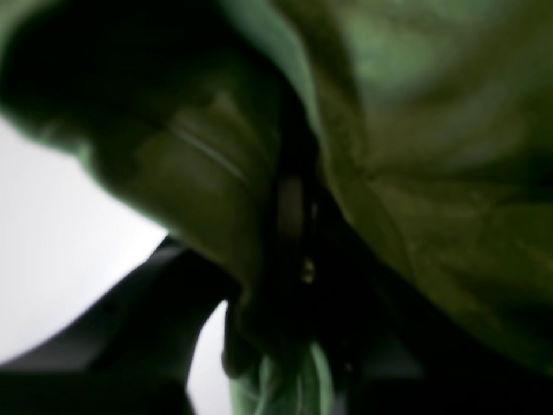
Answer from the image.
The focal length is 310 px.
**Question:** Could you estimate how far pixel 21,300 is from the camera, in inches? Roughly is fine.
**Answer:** 7 inches

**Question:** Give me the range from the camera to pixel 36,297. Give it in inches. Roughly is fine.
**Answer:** 7 inches

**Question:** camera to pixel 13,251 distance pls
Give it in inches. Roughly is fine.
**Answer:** 6 inches

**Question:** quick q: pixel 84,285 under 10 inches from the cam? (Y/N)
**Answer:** Y

